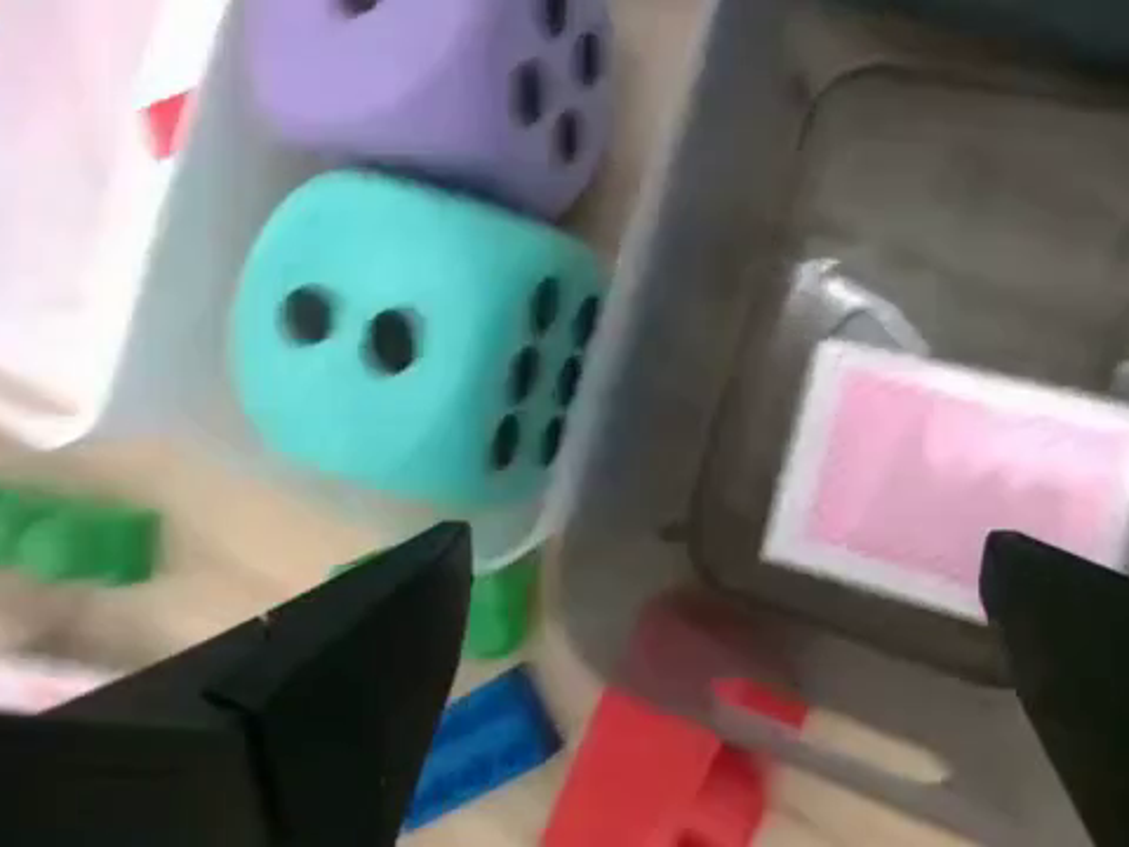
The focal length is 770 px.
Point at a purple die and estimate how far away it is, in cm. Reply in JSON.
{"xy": [436, 85], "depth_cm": 18.8}
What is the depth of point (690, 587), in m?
0.254
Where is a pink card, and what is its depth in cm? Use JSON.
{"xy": [967, 481], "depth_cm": 20.7}
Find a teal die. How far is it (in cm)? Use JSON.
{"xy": [398, 330], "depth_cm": 19.2}
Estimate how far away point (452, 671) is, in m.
0.099
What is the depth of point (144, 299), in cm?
22.1
